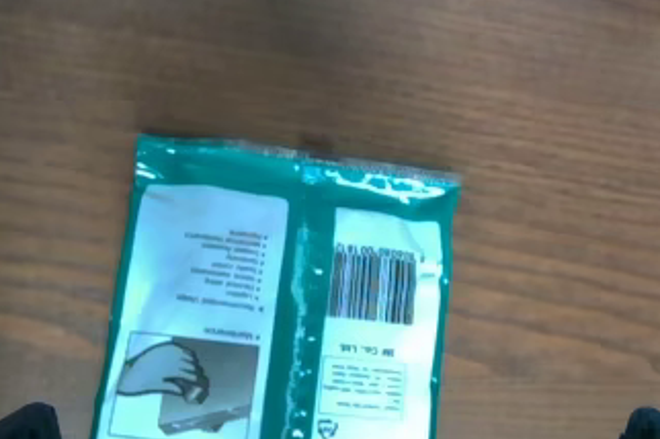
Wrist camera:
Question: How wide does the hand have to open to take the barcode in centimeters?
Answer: 3.5 cm.

